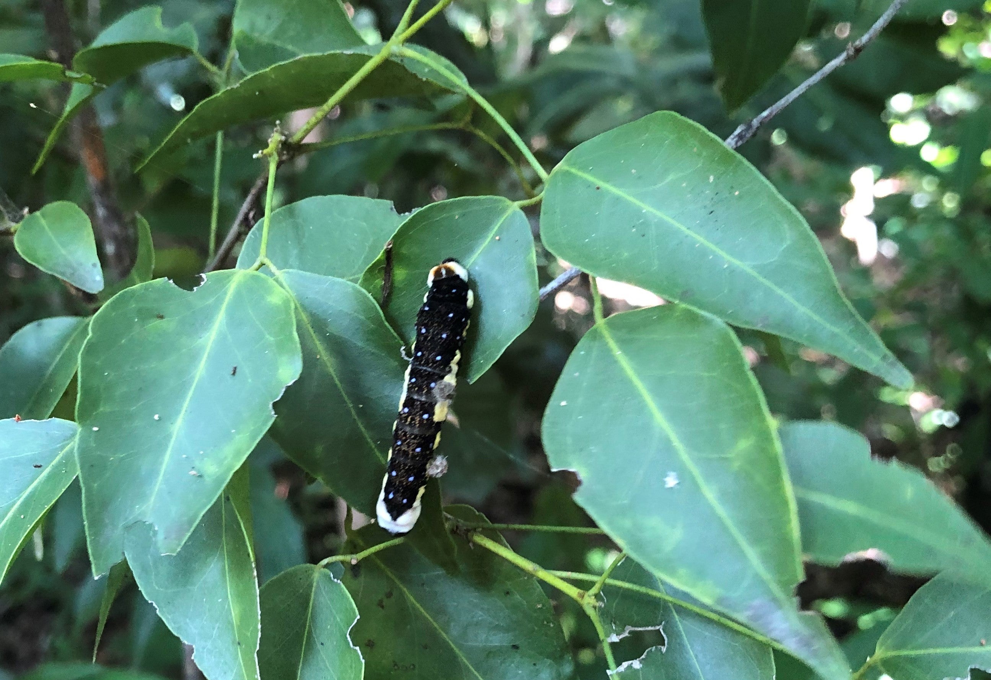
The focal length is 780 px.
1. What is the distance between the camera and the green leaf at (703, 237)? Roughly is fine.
The green leaf at (703, 237) sits about 105 millimeters away.
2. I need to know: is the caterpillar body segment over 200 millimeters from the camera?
no
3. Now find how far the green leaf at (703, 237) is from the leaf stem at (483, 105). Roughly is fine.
About 43 millimeters, straight-line.
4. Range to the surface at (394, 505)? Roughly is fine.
It's roughly 131 millimeters from the lens.
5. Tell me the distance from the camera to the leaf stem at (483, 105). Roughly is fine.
Roughly 125 millimeters from the viewpoint.
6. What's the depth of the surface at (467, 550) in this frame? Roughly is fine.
About 145 millimeters.
